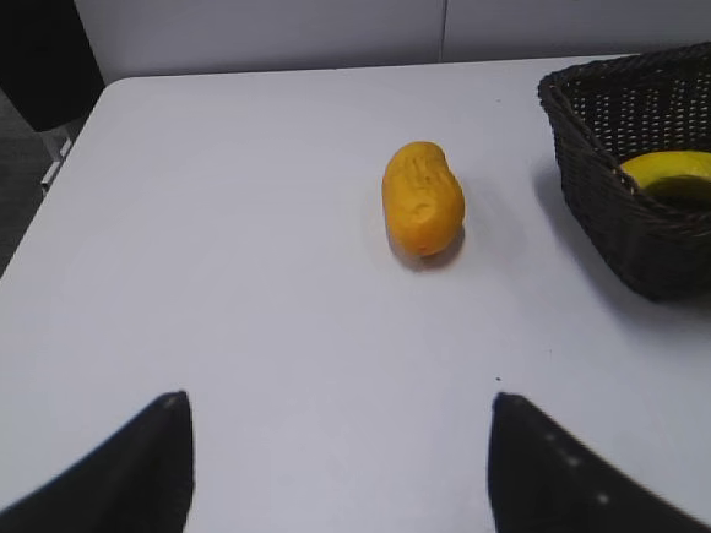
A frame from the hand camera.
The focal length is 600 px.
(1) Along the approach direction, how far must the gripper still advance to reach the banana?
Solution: Looks like 35.0 cm.
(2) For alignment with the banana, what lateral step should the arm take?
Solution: 25.4 cm right to line up with the banana.
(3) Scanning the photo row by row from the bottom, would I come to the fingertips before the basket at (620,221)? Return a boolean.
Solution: True.
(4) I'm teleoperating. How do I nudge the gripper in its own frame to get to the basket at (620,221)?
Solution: Move 18.6 cm right, 3.2 cm down and 28.4 cm forward.
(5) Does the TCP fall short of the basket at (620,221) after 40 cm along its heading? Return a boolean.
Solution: False
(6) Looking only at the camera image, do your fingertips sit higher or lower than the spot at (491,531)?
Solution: In the camera image, the fingertips appear higher than the spot at (491,531).
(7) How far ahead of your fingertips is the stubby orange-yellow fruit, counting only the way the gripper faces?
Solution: Looks like 34.0 cm.
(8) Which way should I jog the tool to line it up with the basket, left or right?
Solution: Easy: right.
